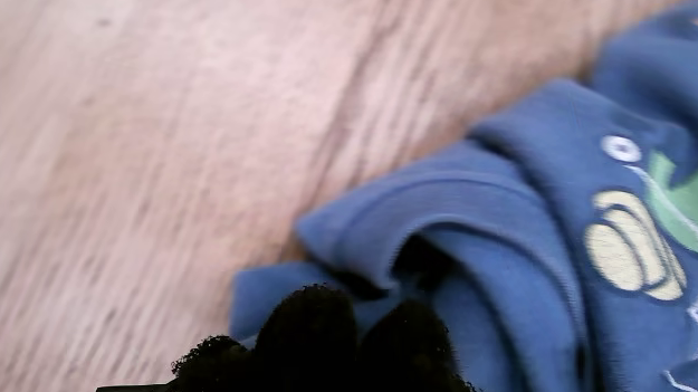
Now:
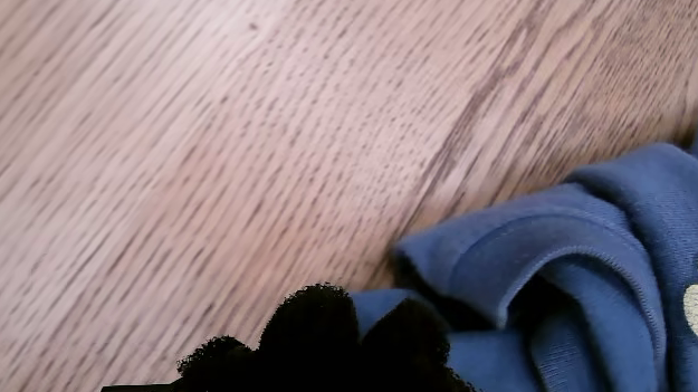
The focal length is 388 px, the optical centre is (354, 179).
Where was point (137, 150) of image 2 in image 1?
[7, 168]
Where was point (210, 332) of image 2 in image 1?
[117, 336]
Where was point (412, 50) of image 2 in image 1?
[285, 22]
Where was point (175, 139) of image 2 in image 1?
[44, 151]
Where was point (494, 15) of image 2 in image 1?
out of view
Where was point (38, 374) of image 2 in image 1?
out of view
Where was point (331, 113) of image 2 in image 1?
[206, 99]
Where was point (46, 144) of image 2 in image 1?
out of view
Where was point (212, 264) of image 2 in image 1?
[106, 269]
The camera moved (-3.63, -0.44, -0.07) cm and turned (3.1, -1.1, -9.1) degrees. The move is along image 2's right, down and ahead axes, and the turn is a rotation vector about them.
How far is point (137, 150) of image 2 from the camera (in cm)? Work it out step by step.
Same point in image 1: (7, 168)
Lens distortion: small
Without the rotation = (7, 168) rotated by (-3.1, 1.1, 9.1) degrees = (26, 136)
Parallax in x = 26 - 137 = -111 px
Pixels from centre = 26 - 354 = -328 px
Depth = (focal length × move right - pixels from centre × move ahead) / parallax = (388 × (-3.63) - (-328) × (-0.07)) / (-111) = (-1408.44 - 22.96) / (-111) = -1431.4 / (-111) = 12.9 cm
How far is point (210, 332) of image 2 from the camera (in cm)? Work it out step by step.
Same point in image 1: (117, 336)
Lens distortion: small
Without the rotation = (117, 336) rotated by (-3.1, 1.1, 9.1) degrees = (99, 319)
Parallax in x = 99 - 210 = -111 px
Pixels from centre = 99 - 354 = -255 px
Depth = (focal length × move right - pixels from centre × move ahead) / parallax = (388 × (-3.63) - (-255) × (-0.07)) / (-111) = (-1408.44 - 17.85) / (-111) = -1426.29 / (-111) = 12.8 cm
